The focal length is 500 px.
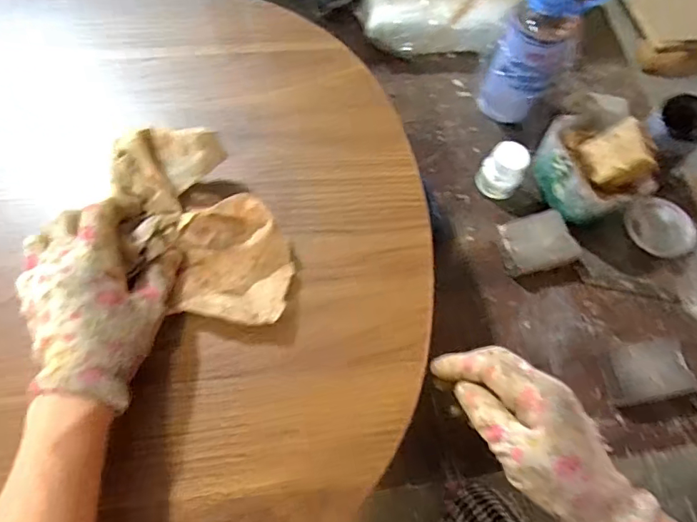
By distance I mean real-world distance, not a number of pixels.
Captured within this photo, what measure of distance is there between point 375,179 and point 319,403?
18.6cm

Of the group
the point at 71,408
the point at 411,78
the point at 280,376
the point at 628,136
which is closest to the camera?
the point at 71,408

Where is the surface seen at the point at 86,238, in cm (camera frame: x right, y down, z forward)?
(-16.8, -1.4, 31.3)

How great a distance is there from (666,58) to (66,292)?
1.871 metres

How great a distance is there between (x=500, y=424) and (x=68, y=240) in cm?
30.2

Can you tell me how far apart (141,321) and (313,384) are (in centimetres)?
12.3

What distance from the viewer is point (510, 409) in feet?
1.066

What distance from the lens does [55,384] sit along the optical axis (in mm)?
283

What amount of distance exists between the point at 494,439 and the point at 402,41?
1.494 ft

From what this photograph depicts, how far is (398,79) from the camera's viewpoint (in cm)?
59.5

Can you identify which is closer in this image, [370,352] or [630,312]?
[370,352]

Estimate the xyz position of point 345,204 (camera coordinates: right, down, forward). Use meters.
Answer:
(-0.003, -0.046, 0.406)

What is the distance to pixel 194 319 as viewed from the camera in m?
0.360

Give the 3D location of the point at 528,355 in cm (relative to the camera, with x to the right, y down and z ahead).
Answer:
(17.0, 9.0, 47.5)

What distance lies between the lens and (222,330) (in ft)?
1.177

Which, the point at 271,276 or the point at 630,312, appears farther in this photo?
the point at 630,312

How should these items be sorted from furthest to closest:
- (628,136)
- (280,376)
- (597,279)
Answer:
(597,279), (628,136), (280,376)

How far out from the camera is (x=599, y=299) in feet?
1.649

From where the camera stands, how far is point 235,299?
359mm

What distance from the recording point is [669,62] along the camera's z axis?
1.602m

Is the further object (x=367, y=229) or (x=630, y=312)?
(x=630, y=312)

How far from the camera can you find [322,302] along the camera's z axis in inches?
14.61

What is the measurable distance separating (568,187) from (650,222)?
115 millimetres
